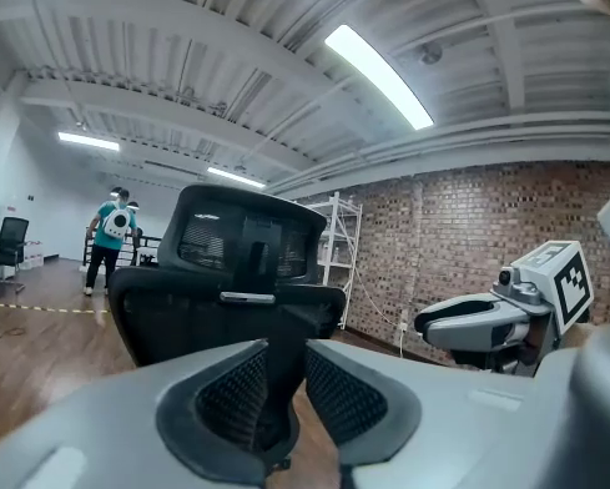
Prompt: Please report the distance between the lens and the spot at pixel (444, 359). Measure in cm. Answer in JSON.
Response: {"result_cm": 173.0}

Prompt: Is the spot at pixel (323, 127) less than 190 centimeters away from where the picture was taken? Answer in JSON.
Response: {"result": false}

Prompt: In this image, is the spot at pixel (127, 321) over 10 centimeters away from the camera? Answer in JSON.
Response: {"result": true}

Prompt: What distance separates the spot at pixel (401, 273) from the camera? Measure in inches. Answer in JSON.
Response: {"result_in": 93.3}

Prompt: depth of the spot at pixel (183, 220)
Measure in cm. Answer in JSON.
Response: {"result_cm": 30.0}

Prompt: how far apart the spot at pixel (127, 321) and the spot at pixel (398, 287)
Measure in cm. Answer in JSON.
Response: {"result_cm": 267.6}

